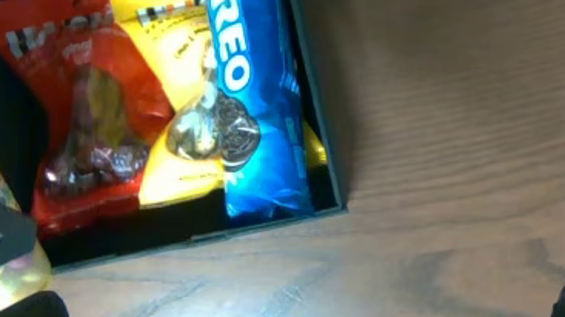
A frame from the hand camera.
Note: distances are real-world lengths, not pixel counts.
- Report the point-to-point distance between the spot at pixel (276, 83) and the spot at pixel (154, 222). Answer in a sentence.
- They're about 0.110 m apart.
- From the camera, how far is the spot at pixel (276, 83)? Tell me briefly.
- Somewhere near 0.254 m.
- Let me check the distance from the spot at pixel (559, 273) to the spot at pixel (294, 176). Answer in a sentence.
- My estimate is 0.186 m.
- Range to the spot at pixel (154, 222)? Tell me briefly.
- About 0.294 m from the camera.
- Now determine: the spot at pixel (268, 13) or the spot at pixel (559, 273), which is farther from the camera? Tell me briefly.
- The spot at pixel (559, 273), by depth.
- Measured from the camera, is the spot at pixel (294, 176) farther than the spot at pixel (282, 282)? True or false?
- false
